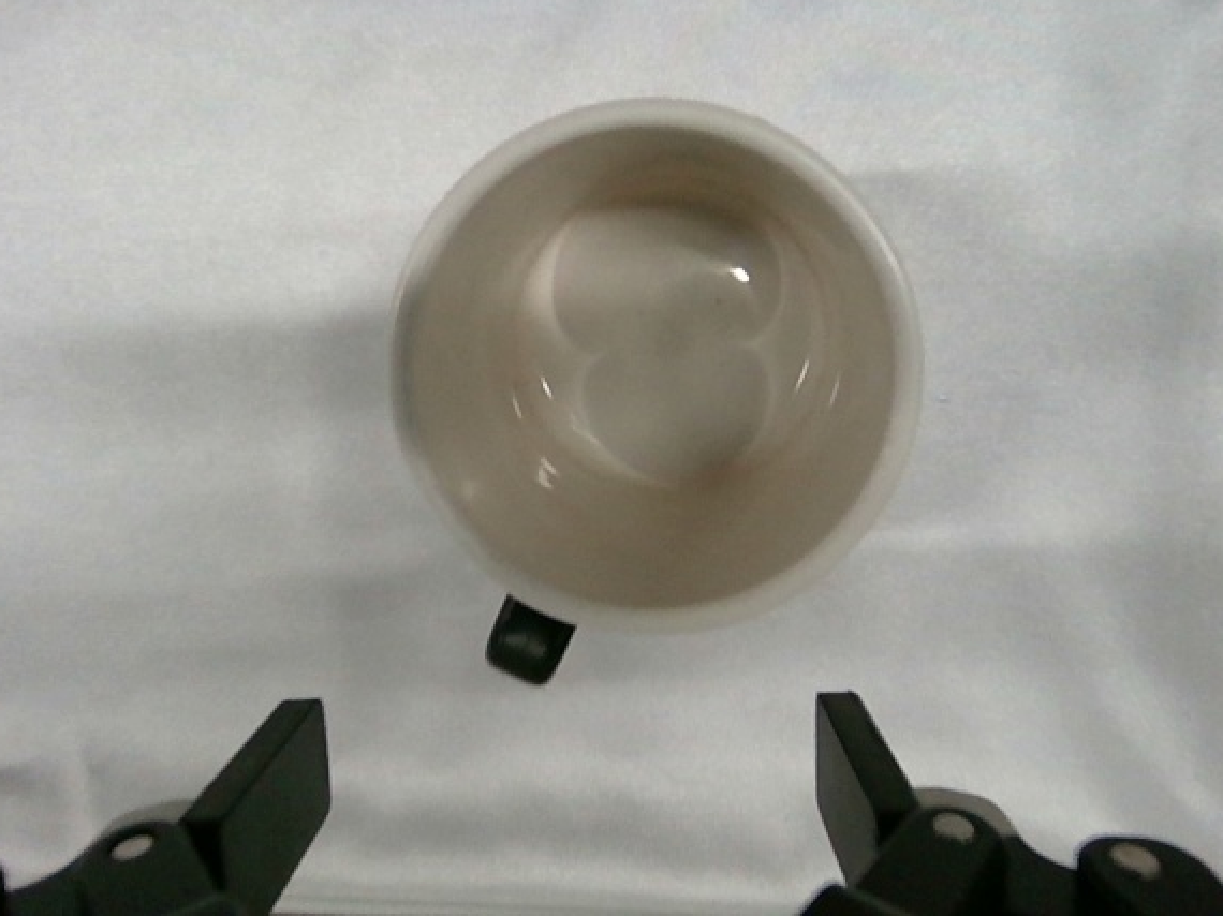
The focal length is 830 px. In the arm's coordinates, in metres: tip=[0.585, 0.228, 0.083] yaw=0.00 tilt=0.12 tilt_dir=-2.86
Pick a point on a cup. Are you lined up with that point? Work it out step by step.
Cup: at (655, 357)
Going straight down, the gripper lands at: (603, 623)
Error right in the image ≈ 0.011 m
Error up in the image ≈ 0.062 m
Image right, in the arm's axes = (cos(yaw), sin(yaw)) = (cos(0.00), sin(0.00)) = (1.000, 0.000)
Image up, in the arm's axes = (-sin(yaw), cos(yaw)) = (0.000, 1.000)
Move = error right * image right + error up * image up = 0.011 * (1.000, 0.000) + 0.062 * (0.000, 1.000) = (0.011, 0.062) m
New position = tip + move = (0.585, 0.228) + (0.011, 0.062) = (0.596, 0.290) m
Distance to move = sqrt(0.011^2 + 0.062^2) = 0.063 m
Lined up (within 0.02 m)? 0.063 >= 0.02, so no
